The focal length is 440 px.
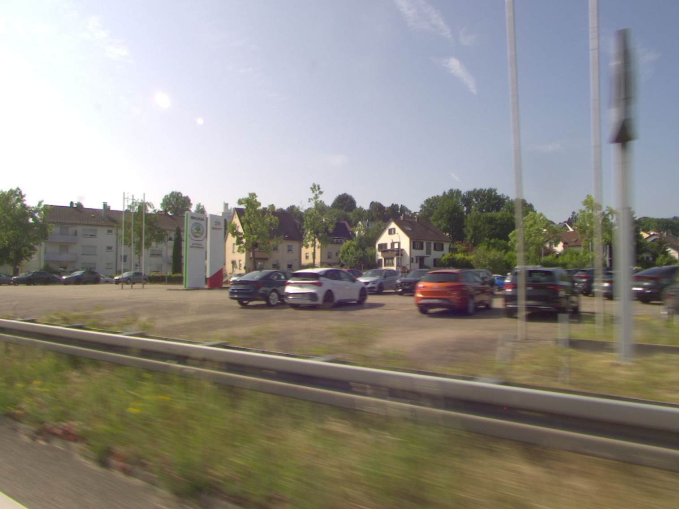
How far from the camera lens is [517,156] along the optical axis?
9004 mm

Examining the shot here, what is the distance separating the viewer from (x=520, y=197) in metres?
9.05

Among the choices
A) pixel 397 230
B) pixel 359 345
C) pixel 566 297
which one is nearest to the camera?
pixel 359 345

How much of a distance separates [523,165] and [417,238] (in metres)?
67.5

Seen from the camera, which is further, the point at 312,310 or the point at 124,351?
the point at 312,310

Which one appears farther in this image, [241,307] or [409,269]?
[409,269]

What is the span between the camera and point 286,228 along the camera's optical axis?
247 feet

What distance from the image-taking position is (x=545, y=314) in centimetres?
1437

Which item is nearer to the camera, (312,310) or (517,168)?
(517,168)

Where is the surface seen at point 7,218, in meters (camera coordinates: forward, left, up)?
(55.86, 41.09, 4.25)

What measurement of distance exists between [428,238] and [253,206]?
3478cm

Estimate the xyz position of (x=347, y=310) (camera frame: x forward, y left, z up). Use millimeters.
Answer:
(16287, -318, -1999)

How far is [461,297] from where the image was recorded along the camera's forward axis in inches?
521

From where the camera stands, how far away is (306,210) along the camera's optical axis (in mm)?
59695

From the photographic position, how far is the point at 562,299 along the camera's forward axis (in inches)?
455

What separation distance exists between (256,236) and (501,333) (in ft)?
157

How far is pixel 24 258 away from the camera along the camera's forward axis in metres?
70.9

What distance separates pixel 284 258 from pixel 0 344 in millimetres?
66784

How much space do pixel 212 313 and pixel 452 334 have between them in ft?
31.4

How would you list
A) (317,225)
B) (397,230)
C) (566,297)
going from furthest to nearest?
1. (397,230)
2. (317,225)
3. (566,297)

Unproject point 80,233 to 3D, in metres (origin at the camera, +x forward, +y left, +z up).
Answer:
(71.54, 41.33, 3.18)

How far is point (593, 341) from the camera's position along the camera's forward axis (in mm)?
7634

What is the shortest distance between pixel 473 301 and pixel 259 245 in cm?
5969
